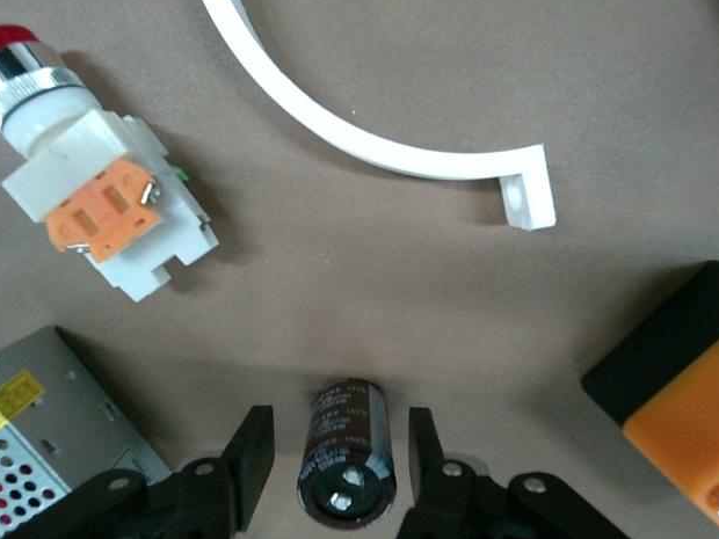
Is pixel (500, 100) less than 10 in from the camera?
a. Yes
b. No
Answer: a
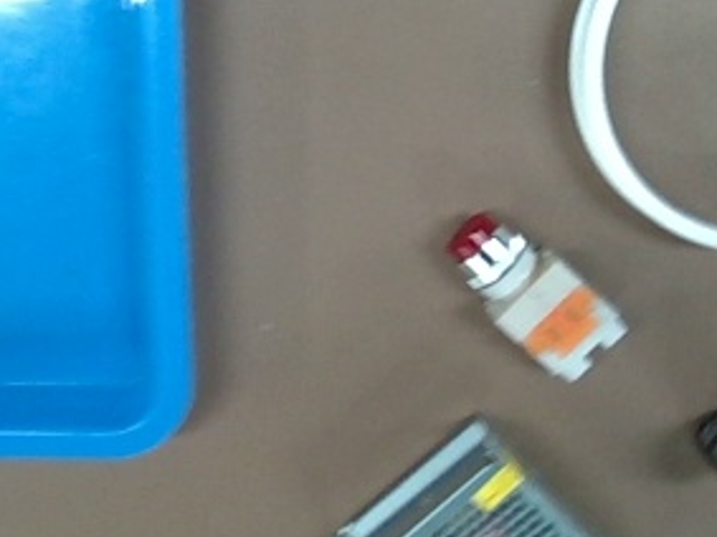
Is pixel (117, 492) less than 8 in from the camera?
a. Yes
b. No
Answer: b
